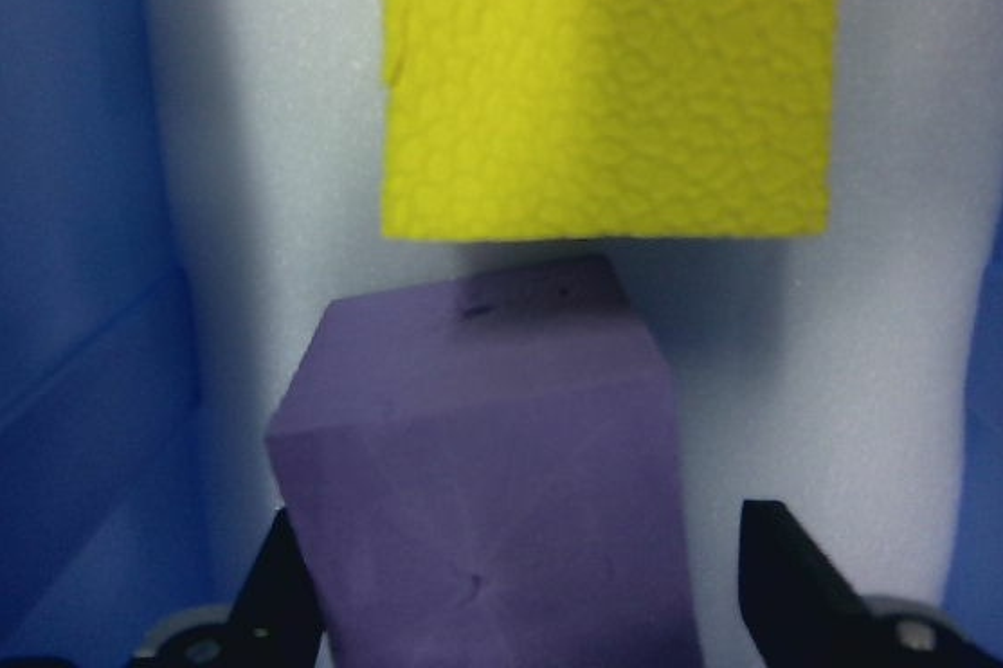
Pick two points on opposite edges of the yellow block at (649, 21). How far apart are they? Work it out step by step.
Actual size ≈ 5.7 cm
Edge pixels: (386, 21), (834, 21)
Size in pixels = 834 − 386 = 448 px
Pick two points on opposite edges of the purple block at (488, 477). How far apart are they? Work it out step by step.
Actual size ≈ 6.0 cm
Edge pixels: (284, 498), (675, 458)
Size in pixels = √((675 − 284)² + (498 − 458)²) = 393 px
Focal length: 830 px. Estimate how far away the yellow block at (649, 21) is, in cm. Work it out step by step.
Depth = focal length × actual size / size in pixels = 830 × 5.7 / 448 = 10.6 cm
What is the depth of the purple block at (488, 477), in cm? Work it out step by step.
Depth = focal length × actual size / size in pixels = 830 × 6.0 / 393 = 12.7 cm
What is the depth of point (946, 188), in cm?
16.8
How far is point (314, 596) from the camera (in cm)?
12.8
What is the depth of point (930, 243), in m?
0.172
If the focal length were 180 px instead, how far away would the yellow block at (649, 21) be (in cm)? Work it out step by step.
Depth = focal length × actual size / size in pixels = 180 × 5.7 / 448 = 2.3 cm
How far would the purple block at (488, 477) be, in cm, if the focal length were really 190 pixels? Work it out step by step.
Depth = focal length × actual size / size in pixels = 190 × 6.0 / 393 = 2.9 cm
